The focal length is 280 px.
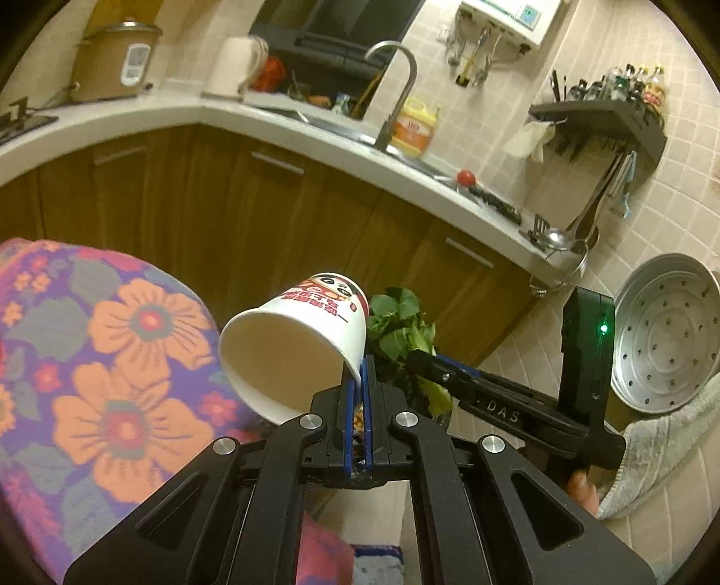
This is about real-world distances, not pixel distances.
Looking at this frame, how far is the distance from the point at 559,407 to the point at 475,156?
111.8cm

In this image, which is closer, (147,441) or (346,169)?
(147,441)

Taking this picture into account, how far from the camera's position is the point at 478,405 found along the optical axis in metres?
0.14

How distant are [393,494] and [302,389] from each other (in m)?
0.87

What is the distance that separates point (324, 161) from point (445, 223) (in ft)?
0.99

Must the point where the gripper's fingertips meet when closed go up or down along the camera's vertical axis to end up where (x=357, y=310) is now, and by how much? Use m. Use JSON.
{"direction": "up", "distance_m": 0.028}

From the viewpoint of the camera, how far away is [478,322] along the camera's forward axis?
73.5 cm

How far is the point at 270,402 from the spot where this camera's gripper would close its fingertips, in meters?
0.05

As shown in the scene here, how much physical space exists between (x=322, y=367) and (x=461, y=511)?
0.328ft

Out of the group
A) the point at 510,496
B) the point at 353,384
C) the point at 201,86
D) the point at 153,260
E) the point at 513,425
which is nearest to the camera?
the point at 510,496

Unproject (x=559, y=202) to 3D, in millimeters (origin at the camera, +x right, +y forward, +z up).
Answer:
(644, 691, 309)

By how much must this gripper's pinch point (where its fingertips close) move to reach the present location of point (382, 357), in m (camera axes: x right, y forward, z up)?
(0.018, 0.083, -0.012)

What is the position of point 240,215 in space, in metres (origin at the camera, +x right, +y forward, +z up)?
(-0.316, 0.661, 0.218)

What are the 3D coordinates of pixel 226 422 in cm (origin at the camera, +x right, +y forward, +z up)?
(-9.0, 15.7, -8.4)

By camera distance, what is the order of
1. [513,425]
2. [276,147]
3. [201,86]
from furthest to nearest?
[201,86] > [276,147] > [513,425]

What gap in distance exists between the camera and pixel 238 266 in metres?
0.76

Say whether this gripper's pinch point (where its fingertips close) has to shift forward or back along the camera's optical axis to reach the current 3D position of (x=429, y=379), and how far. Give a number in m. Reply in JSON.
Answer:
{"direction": "forward", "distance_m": 0.062}

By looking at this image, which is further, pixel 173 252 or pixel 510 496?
pixel 173 252

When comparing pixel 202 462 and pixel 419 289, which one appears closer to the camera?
pixel 202 462

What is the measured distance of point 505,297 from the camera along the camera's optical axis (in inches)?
26.46

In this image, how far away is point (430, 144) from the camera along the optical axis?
973mm

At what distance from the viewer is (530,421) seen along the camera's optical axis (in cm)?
12.0

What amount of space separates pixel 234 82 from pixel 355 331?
3.038ft

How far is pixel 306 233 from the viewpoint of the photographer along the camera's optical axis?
0.66 m

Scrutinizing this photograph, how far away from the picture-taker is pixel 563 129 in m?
0.50

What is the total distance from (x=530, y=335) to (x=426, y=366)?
2.017 feet

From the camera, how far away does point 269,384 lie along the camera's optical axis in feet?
0.45
